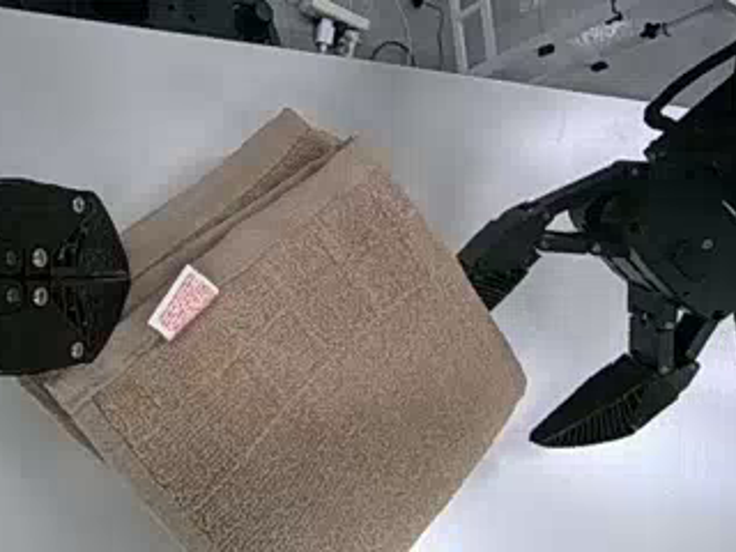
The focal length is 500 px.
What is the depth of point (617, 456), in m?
0.426
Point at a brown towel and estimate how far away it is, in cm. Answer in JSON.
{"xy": [295, 428], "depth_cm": 20.2}
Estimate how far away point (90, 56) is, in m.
0.216
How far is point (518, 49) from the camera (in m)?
1.262
